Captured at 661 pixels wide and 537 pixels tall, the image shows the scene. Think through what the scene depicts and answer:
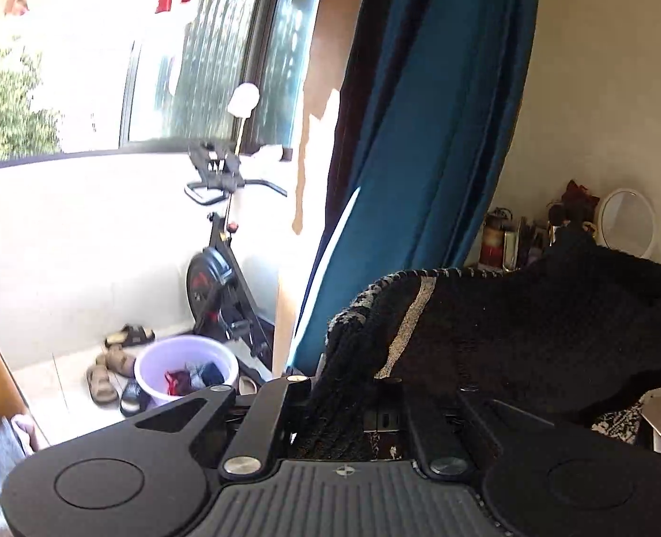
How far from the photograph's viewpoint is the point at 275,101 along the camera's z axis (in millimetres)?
2004

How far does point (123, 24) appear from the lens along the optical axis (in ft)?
4.35

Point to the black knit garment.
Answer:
[531,336]

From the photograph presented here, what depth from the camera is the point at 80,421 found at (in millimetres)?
1133

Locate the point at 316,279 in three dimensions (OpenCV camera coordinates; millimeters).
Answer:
(-24, 19, 608)

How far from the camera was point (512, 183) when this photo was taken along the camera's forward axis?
1.00 metres

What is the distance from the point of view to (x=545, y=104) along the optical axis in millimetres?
878

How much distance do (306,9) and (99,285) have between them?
1.97m

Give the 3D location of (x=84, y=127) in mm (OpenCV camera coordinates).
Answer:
(-1300, -746, 1419)

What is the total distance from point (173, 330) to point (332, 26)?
1.83m

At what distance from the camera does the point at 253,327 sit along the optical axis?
1.43 meters

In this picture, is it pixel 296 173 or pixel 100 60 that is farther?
pixel 100 60

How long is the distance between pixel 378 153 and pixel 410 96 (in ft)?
0.32

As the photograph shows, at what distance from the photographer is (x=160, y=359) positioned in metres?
1.52

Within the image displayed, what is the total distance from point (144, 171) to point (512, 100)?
1.75m

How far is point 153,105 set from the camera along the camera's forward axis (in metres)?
1.65

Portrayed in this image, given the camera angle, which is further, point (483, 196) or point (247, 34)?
point (247, 34)

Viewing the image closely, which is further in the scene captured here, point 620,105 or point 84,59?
point 84,59
